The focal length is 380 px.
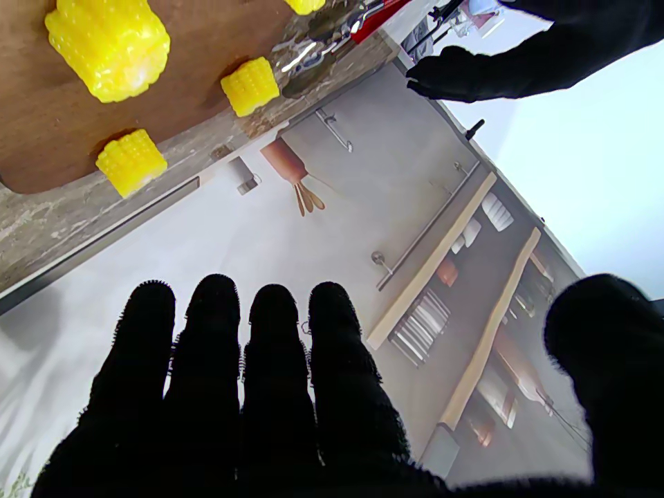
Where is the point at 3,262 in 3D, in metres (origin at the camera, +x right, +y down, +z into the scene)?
(-0.321, 0.013, 0.329)

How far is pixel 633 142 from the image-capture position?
1.21 meters

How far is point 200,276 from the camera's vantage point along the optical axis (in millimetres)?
628

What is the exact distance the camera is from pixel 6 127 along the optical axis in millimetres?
177

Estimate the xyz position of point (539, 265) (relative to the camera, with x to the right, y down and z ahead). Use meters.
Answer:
(0.616, 0.049, 1.230)

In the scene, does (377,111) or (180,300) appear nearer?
(180,300)

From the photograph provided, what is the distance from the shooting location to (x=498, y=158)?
129.0cm

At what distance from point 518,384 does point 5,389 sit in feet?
3.41

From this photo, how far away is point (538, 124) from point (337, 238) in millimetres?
827

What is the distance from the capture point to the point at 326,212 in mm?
821

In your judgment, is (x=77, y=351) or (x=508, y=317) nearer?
(x=77, y=351)

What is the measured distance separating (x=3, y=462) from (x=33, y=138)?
45.9 cm

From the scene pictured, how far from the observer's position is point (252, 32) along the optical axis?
28.9cm

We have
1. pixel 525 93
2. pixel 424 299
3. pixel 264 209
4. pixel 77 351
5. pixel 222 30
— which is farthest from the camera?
pixel 424 299

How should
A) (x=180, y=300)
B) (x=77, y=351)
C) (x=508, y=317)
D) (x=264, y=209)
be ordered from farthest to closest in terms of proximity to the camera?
1. (x=508, y=317)
2. (x=264, y=209)
3. (x=180, y=300)
4. (x=77, y=351)

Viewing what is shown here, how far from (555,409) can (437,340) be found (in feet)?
1.34

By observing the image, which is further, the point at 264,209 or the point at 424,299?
the point at 424,299

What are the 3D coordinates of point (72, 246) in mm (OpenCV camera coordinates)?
(-328, -3, 438)

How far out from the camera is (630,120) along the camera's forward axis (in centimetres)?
118.0

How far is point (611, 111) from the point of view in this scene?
118.2 cm

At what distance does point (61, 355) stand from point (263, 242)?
0.38m

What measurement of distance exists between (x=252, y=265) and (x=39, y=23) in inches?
22.03

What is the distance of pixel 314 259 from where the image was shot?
30.19 inches
